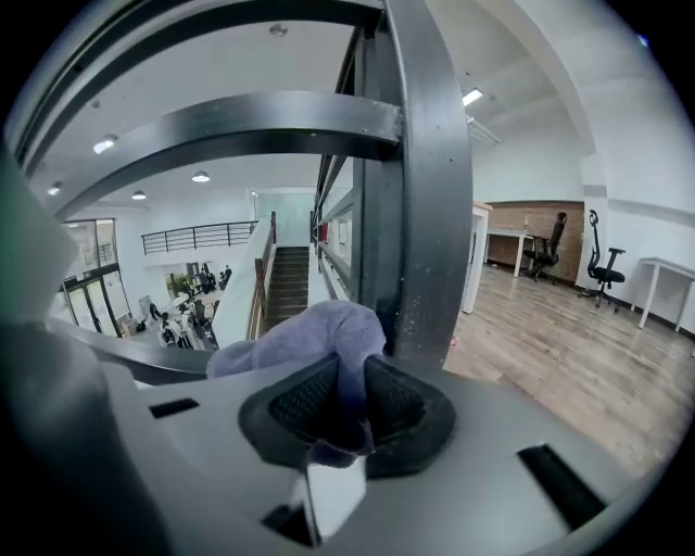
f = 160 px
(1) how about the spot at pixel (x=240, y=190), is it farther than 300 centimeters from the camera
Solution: Yes
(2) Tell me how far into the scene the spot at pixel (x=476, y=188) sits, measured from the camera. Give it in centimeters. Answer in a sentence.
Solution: Seen from the camera, the spot at pixel (x=476, y=188) lies at a depth of 327.5 centimeters.
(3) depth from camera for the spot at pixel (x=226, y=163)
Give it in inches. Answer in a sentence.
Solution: The distance from the camera to the spot at pixel (x=226, y=163) is 174.7 inches.
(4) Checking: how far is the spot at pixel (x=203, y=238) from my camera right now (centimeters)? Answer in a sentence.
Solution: The spot at pixel (x=203, y=238) sits 513.7 centimeters from the camera.
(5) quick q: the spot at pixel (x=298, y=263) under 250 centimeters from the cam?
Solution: No
